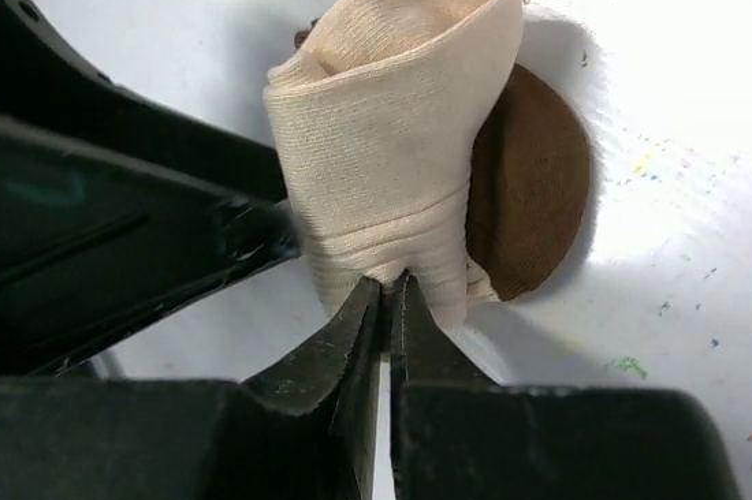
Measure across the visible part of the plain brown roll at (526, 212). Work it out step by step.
True size ≈ 5.9 cm
Opposite edges: (519, 296), (539, 79)
Size in the image = √((539 − 519)² + (296 − 79)²) = 218 px
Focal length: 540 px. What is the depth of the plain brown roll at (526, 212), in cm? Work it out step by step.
Depth = focal length × true size / size in the image = 540 × 5.9 / 218 = 14.6 cm
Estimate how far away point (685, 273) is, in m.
0.127
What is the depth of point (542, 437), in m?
0.032
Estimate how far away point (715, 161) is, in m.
0.122
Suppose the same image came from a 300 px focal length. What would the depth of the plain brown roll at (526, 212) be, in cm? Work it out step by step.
Depth = focal length × true size / size in the image = 300 × 5.9 / 218 = 8.1 cm
